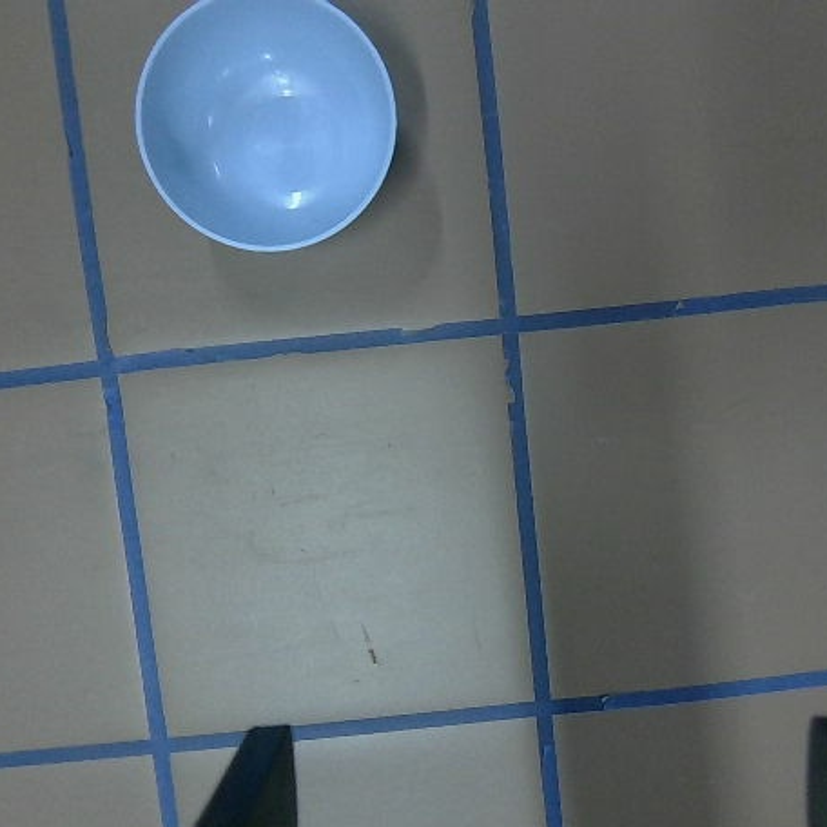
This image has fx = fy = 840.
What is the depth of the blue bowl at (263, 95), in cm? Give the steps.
Real size ≈ 13.5 cm
Edges: (136, 126), (396, 126)
Apparent size = 396 - 136 = 260 px
Depth = focal length * real size / apparent size = 840 * 13.5 / 260 = 43.6 cm
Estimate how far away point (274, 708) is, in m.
0.527
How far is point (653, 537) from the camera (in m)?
0.519
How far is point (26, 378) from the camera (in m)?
0.505
